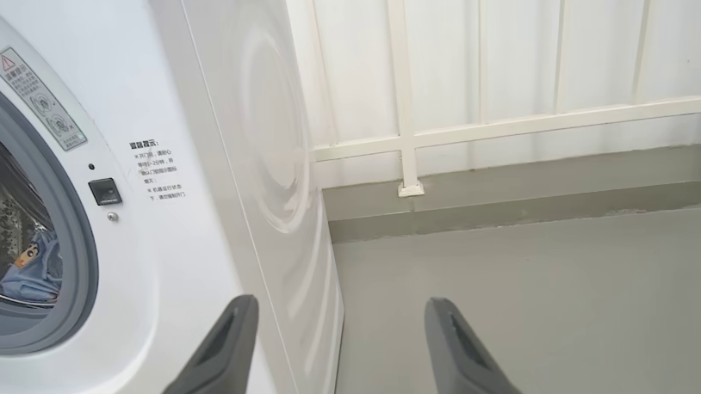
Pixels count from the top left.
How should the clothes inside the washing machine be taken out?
Stop the machine first, then pull them out gently

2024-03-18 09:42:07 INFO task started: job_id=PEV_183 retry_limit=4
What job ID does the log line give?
PEV_183

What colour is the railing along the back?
Cream or off-white

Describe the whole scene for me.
A white front-loading washing machine stands on the left, with some blue fabric visible inside its drum. Behind it, a pale railing runs along a low grey ledge, and the grey floor beside the machine is clear. Two dark gripper fingers reach in from the bottom of the view.

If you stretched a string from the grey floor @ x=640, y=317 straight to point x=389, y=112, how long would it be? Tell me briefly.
0.686 m or so.

